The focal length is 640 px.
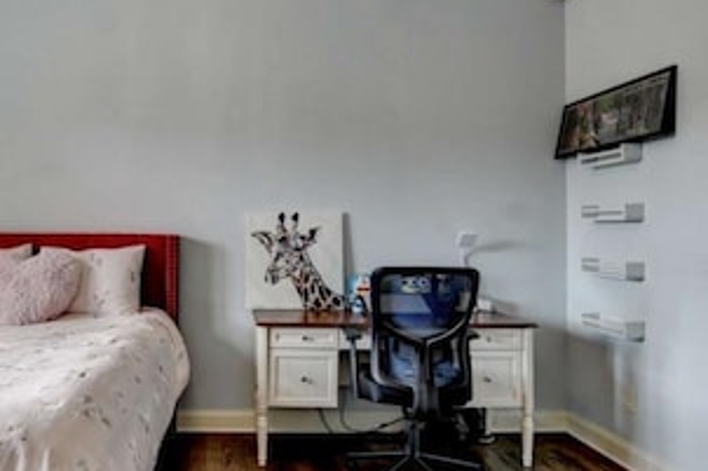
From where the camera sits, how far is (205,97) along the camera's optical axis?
11.8 ft

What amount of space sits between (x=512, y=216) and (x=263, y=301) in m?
1.53

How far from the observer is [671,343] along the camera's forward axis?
3088mm

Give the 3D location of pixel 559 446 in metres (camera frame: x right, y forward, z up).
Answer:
(1.07, 3.67, -1.13)

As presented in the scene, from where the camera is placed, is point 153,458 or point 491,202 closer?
point 153,458

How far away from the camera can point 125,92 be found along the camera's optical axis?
3.53m

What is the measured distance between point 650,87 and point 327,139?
5.30ft

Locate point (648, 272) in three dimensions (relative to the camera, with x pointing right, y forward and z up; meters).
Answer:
(1.34, 3.23, -0.17)

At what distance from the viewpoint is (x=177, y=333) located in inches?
128

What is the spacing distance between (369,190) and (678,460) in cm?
195

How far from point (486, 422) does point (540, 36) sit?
2262 mm

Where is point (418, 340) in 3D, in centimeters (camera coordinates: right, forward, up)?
(26, 285, -45)

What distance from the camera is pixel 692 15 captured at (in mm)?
2938

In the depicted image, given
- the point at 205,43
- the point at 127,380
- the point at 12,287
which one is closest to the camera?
the point at 127,380

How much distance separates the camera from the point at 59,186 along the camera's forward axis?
11.4 feet

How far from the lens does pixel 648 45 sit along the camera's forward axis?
3231mm

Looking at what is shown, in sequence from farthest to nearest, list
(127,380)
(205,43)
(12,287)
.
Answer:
1. (205,43)
2. (12,287)
3. (127,380)

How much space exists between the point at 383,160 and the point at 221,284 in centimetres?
118

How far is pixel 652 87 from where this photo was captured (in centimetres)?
314

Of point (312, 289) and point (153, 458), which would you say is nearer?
point (153, 458)

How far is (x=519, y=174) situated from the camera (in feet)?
12.9

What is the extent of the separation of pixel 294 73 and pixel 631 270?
203 cm
